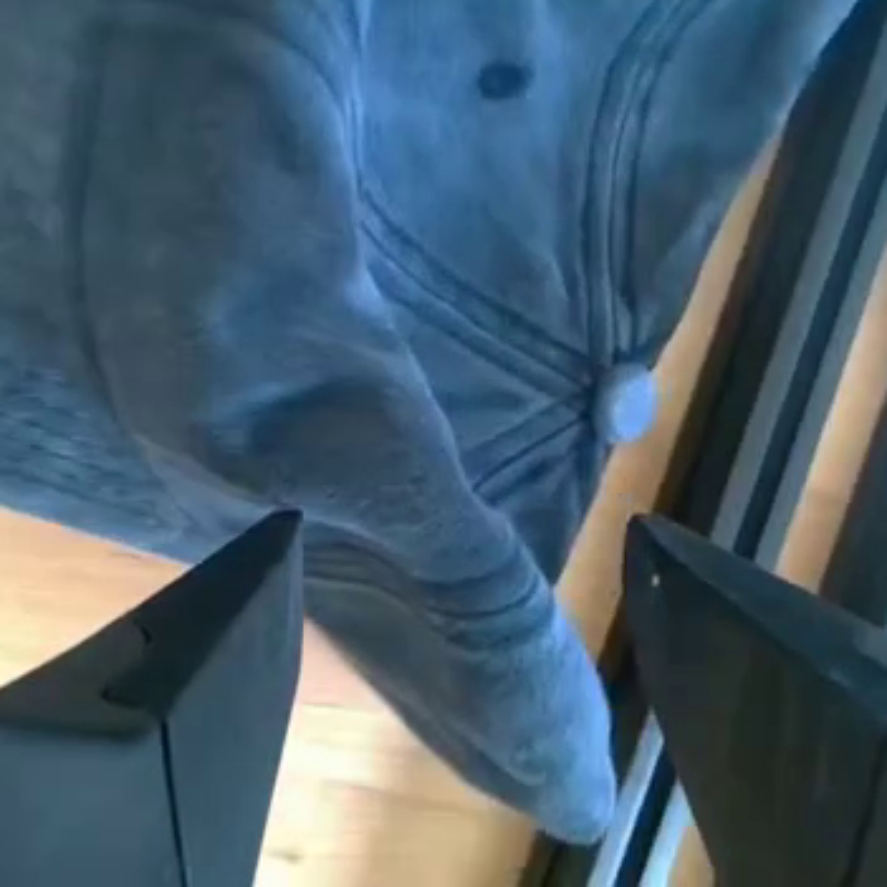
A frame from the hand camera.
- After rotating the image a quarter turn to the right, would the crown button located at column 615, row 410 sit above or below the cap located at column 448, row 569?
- Below.
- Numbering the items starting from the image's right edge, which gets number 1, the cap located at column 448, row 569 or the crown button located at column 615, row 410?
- The crown button.
